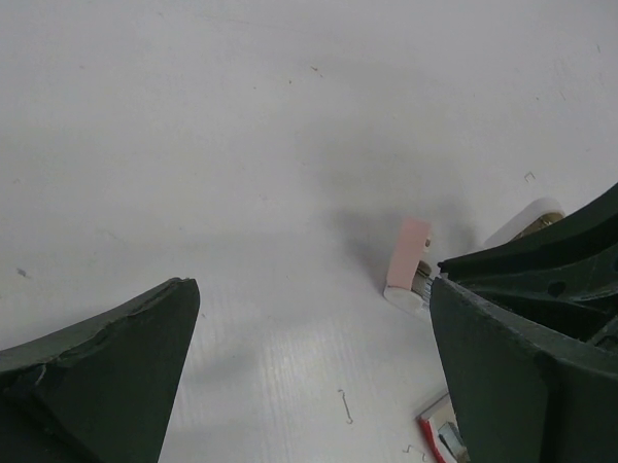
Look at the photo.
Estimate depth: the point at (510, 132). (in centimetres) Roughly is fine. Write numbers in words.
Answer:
thirty-nine centimetres
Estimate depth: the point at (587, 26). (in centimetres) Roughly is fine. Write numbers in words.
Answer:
fifty-four centimetres
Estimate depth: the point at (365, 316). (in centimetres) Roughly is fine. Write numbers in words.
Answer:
twenty-six centimetres
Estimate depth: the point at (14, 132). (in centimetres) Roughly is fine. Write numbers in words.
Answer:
twenty-one centimetres
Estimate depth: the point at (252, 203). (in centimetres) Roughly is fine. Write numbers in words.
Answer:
twenty-six centimetres
